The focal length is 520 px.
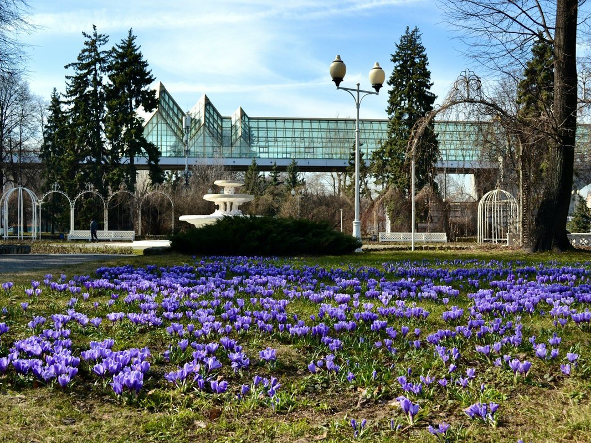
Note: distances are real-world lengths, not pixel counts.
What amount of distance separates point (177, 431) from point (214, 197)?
25868 mm

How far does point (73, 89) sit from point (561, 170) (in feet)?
123

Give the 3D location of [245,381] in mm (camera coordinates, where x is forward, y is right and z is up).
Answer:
(3788, -361, -1157)

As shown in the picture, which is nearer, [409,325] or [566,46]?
[409,325]

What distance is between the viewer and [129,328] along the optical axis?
15.9 ft

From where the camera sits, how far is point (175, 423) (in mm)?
3091

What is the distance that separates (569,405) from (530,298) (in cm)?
236

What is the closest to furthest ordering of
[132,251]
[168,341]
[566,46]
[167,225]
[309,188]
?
[168,341]
[566,46]
[132,251]
[167,225]
[309,188]

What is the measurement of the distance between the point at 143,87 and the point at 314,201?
63.8 feet

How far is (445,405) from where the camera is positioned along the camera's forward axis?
3.41m

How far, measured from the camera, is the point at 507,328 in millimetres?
4659

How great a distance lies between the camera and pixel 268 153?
7456cm

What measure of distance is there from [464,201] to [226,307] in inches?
1572

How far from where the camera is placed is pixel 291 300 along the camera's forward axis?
6176 mm

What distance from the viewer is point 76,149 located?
42.5m

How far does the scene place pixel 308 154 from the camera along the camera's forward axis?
243 ft

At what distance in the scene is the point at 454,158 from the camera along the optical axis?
67097mm

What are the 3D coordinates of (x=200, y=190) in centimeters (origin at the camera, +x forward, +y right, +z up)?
(4655, -848, 279)

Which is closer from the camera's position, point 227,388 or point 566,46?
point 227,388

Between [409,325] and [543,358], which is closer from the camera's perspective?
[543,358]

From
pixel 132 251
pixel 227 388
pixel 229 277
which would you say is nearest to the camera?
pixel 227 388

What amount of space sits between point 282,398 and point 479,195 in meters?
39.9

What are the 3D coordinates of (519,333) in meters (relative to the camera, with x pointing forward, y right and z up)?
(4.37, 1.87, -0.93)
